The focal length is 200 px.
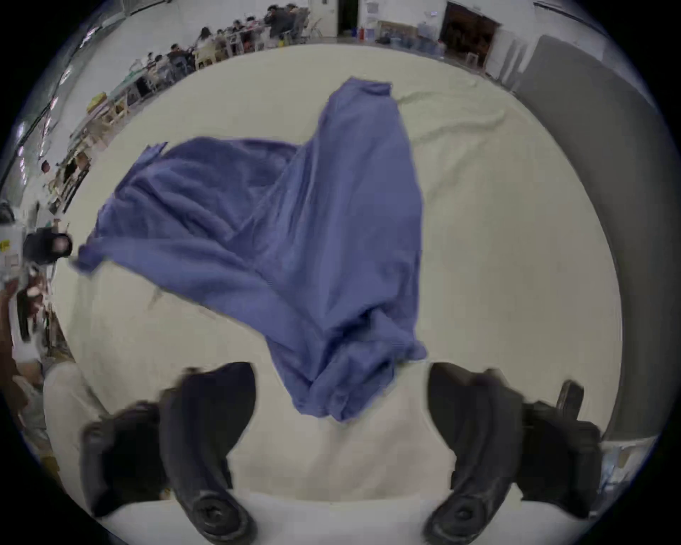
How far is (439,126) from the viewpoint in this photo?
242 millimetres

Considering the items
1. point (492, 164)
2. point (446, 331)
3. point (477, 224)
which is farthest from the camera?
point (492, 164)

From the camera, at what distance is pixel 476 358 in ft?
0.45

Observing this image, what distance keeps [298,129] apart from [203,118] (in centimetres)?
25.8

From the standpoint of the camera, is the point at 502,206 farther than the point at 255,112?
No

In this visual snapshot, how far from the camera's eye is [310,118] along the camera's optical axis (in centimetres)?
23.8

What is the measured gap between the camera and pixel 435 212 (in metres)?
0.18

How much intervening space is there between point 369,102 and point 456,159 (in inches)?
6.55

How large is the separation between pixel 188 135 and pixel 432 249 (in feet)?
1.47

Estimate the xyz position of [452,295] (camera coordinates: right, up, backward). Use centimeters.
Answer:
(9.6, -2.0, -15.6)

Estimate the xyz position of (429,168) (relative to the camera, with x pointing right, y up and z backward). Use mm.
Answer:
(106, 124, -204)

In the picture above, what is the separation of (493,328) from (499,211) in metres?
0.14

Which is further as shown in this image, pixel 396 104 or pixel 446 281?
pixel 396 104

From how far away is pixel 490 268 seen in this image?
164 mm

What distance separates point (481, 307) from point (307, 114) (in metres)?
0.34

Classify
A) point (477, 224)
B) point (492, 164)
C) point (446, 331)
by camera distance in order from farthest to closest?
1. point (492, 164)
2. point (477, 224)
3. point (446, 331)

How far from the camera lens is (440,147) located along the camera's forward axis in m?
0.22

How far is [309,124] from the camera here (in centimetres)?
23.1

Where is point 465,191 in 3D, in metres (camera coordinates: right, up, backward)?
(0.146, 0.095, -0.194)

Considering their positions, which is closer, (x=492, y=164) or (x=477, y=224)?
(x=477, y=224)

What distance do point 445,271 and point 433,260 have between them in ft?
0.05

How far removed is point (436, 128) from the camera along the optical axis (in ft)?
0.78

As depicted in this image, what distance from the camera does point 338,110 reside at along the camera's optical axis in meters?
0.24
